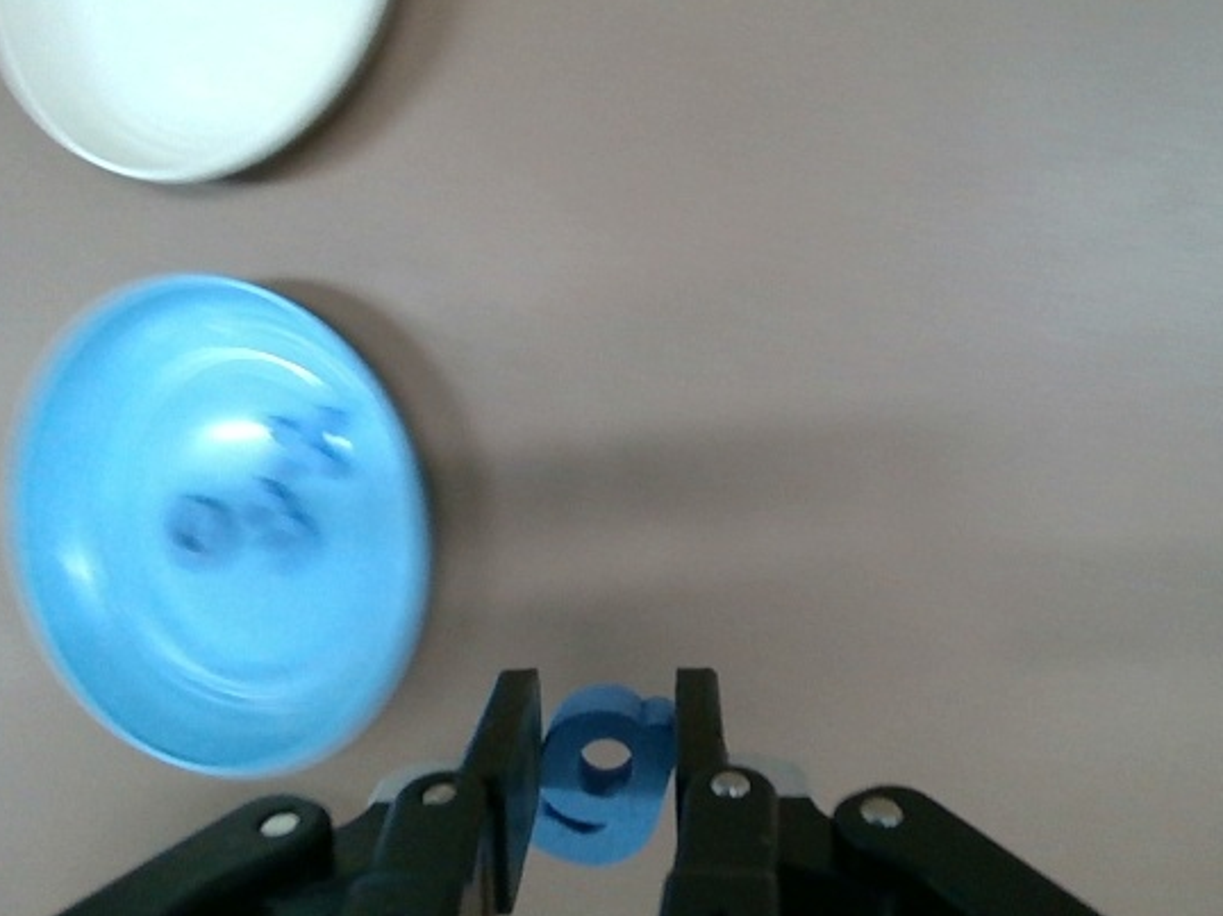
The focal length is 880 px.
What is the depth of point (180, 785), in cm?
37.6
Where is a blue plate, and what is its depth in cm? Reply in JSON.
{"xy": [221, 546], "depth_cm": 35.1}
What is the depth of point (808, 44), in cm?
29.0
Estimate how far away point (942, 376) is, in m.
0.287
